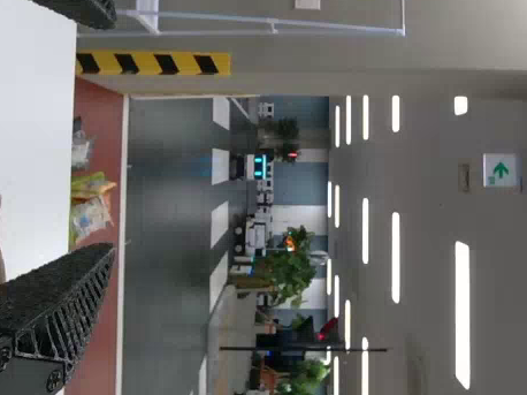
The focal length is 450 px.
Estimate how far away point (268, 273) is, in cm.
903.9
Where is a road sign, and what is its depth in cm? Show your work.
Pixel: (501, 167)
Edges: (483, 170), (519, 170)
Apparent size = 519 - 483 = 36 px
True size: about 24.3 cm
Distance from the camera = focal length * true size / apparent size = 450 * 24.3 / 36 = 303.8 cm
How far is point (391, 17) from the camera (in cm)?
213.4
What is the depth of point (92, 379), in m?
2.513
